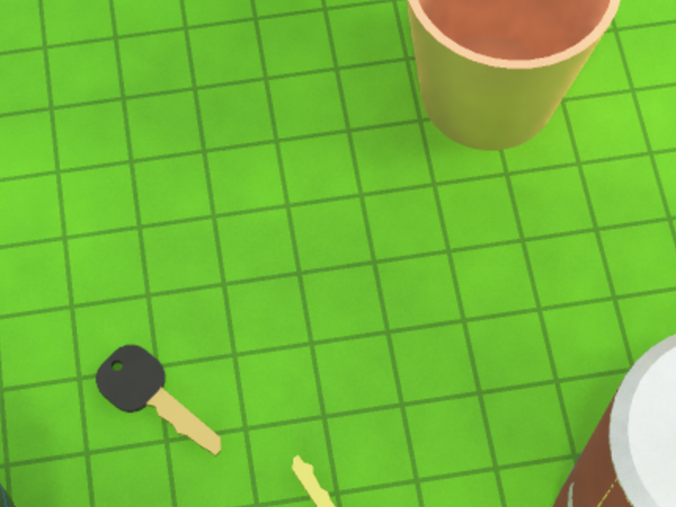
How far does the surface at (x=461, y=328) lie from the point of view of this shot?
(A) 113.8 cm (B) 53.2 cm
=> B
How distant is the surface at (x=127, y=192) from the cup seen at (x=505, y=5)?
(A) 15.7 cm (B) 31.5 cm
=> A
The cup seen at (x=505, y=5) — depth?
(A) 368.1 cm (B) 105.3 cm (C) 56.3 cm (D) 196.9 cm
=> C
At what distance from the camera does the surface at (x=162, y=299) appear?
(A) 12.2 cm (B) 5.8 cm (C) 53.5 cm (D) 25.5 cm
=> C
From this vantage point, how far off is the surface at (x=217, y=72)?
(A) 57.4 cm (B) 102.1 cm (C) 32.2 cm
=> A
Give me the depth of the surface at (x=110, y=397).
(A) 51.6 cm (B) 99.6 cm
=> A
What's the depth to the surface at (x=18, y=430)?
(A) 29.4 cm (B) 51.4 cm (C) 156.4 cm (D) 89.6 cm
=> B
